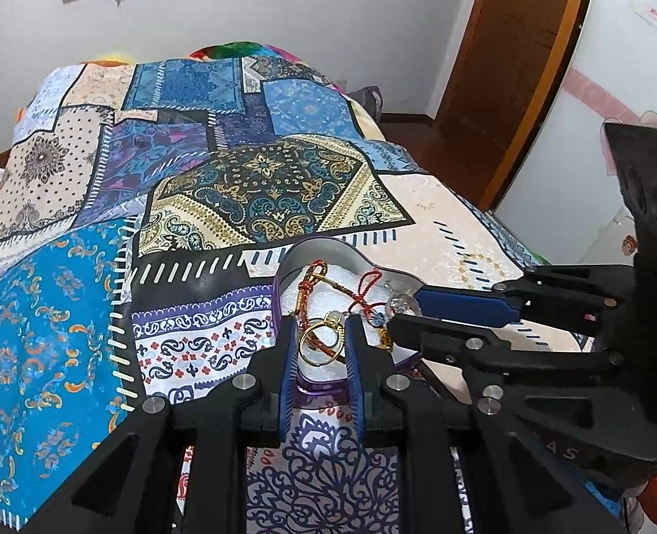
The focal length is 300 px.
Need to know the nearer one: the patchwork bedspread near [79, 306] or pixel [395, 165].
the patchwork bedspread near [79, 306]
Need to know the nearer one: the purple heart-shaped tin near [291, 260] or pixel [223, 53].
the purple heart-shaped tin near [291, 260]
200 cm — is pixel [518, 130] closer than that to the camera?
yep
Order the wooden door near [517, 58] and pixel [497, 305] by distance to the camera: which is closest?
pixel [497, 305]
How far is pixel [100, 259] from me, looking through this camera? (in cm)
about 18.9 cm
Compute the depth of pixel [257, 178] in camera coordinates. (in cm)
about 25.1 cm
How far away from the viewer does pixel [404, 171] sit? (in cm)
about 33.3 cm
